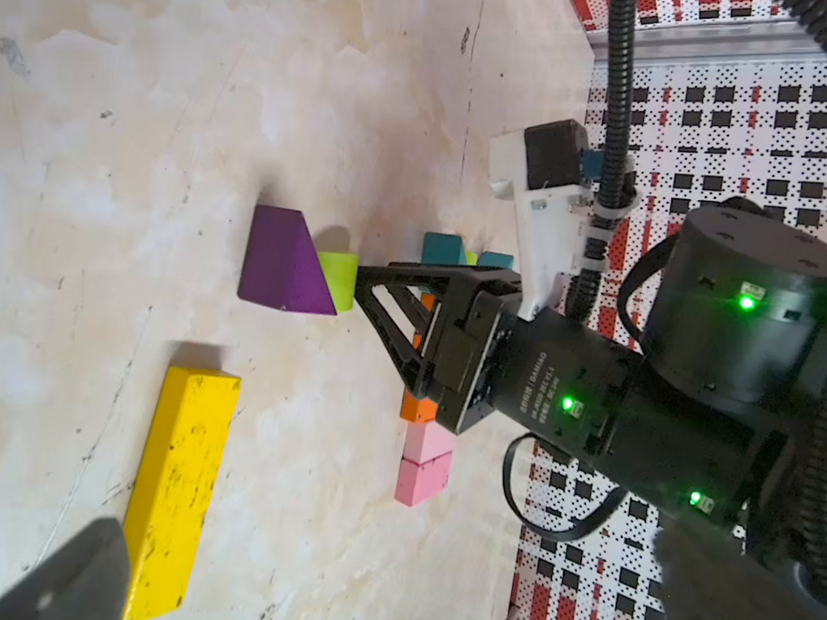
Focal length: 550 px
lateral correction for the pink block seen at (423, 478) - right
fingertip plane to the pink block seen at (423, 478) - 8.8 inches
the purple triangle block seen at (282, 282) lateral position vs fingertips - 1.9 inches left
depth reading for the purple triangle block seen at (282, 282) - 9.5 inches
